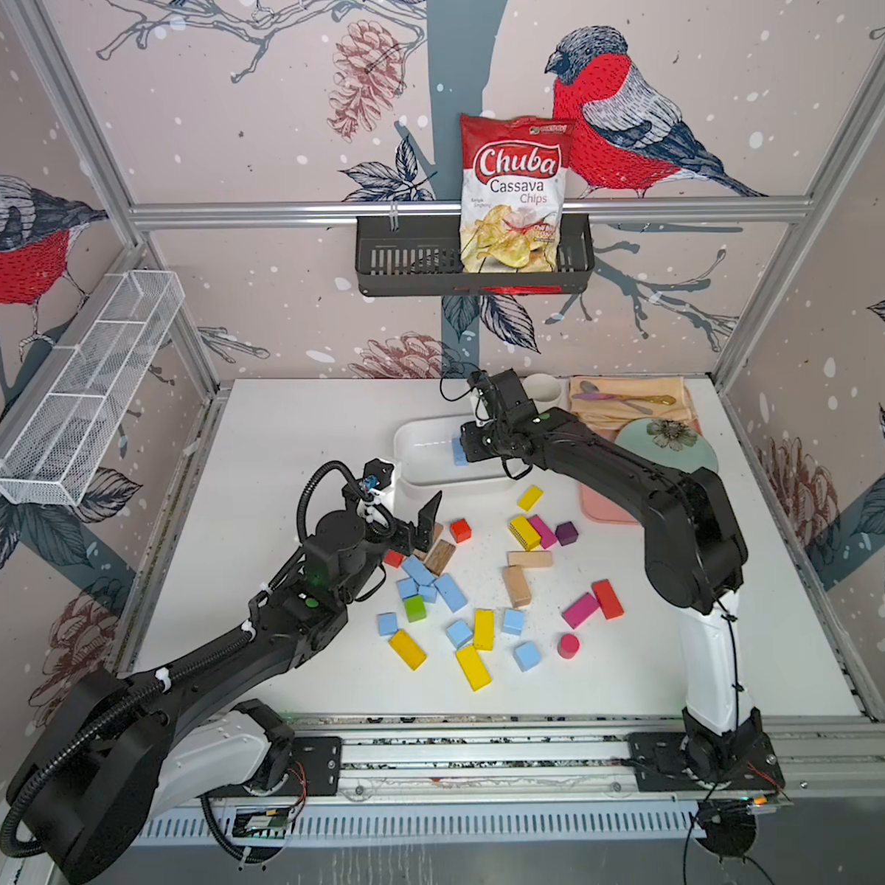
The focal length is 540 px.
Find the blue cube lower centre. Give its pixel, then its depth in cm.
(458, 631), 85.5 cm
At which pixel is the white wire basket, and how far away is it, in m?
(131, 310), 0.914 m
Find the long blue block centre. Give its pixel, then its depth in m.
(451, 593), 0.905 m
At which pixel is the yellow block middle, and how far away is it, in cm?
(484, 624), 86.8 cm
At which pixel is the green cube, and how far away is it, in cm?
(414, 607), 88.4 cm
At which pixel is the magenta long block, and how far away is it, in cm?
(578, 611), 88.7 cm
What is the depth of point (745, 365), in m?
1.19
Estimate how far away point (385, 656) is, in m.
0.85
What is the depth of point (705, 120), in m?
0.86
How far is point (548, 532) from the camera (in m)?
0.97
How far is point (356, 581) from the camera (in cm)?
66.1
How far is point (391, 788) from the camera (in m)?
0.73
